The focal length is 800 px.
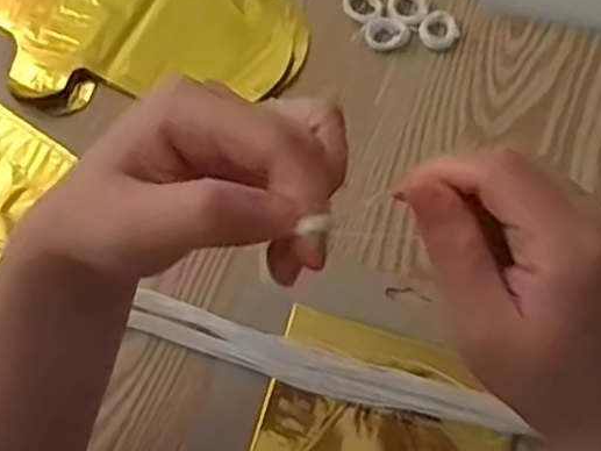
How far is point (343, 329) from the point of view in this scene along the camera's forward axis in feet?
1.53

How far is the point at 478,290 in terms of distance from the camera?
9.67 inches

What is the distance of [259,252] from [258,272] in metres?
0.01

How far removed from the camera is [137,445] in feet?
1.47

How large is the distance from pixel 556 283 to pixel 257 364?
0.821 feet

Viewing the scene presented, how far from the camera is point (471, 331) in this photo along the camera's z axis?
0.805 ft

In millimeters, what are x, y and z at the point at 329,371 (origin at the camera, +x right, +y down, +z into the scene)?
(17, 85, 456)

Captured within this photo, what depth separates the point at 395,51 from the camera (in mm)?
538

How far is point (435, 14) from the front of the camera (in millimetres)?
542

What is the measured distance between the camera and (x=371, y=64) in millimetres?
537

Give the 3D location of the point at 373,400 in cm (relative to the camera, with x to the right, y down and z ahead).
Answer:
(4.2, 10.1, 45.2)

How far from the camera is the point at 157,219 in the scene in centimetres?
23.3

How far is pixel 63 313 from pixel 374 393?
0.723 ft

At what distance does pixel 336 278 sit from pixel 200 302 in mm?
84

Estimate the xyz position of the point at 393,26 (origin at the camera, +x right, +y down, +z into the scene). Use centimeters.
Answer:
(6.3, -13.2, 54.1)

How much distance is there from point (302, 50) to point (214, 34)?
0.06 m

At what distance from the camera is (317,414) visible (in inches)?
17.73
